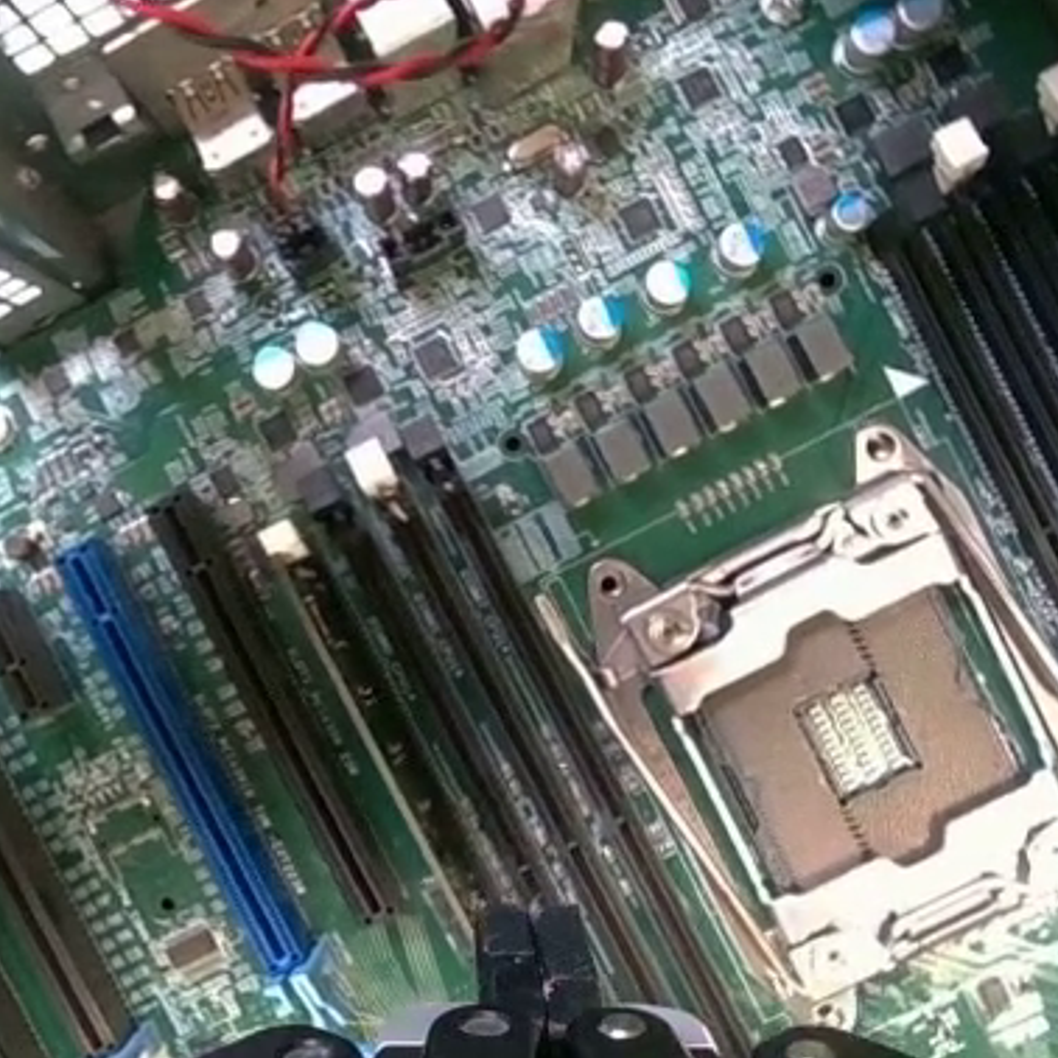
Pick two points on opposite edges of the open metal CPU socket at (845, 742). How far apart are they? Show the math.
Real span ≈ 7.6 cm
Edge pixels: (686, 837), (1038, 629)
Span in pixels = √((1038 - 686)² + (837 - 629)²) = 409 px
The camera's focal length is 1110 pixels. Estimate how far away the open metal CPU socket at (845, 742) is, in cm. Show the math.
Distance from the camera = focal length · real span / span in pixels = 1110 · 7.6 / 409 = 20.6 cm
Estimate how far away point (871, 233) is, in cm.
20.2
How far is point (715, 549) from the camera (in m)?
0.21
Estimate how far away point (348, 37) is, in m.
0.19
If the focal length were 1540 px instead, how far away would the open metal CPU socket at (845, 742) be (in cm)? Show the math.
Distance from the camera = focal length · real span / span in pixels = 1540 · 7.6 / 409 = 28.6 cm
